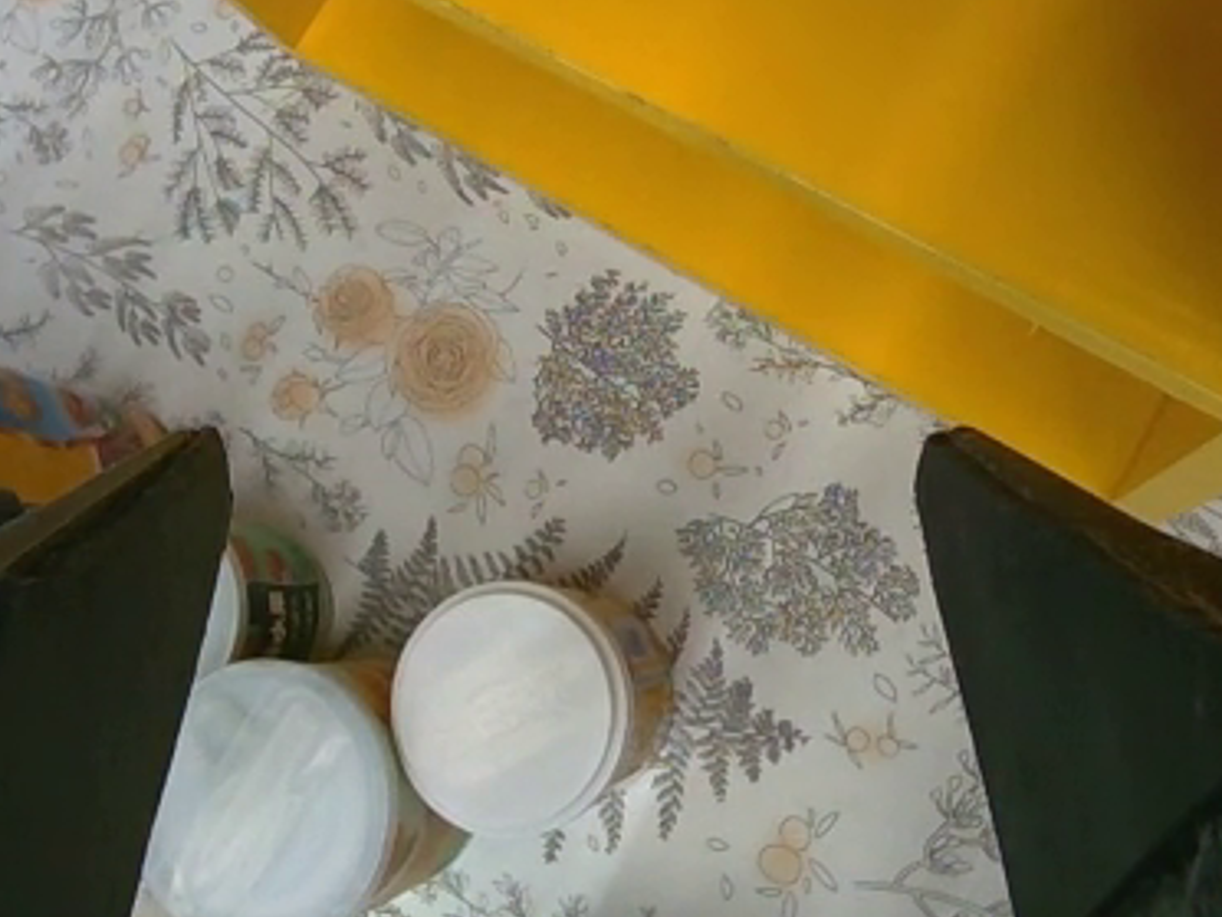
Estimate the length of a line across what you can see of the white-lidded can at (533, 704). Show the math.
Physical size ≈ 6.4 cm
Endpoints: (533, 583), (533, 833)
Size in pixels = 833 - 583 = 250 px
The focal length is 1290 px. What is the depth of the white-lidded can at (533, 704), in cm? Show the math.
Depth = focal length × physical size / size in pixels = 1290 × 6.4 / 250 = 33.0 cm
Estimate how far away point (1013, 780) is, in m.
0.12
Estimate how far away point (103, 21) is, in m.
0.53
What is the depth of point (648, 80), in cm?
24.5
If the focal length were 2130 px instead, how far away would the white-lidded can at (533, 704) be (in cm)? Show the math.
Depth = focal length × physical size / size in pixels = 2130 × 6.4 / 250 = 54.5 cm
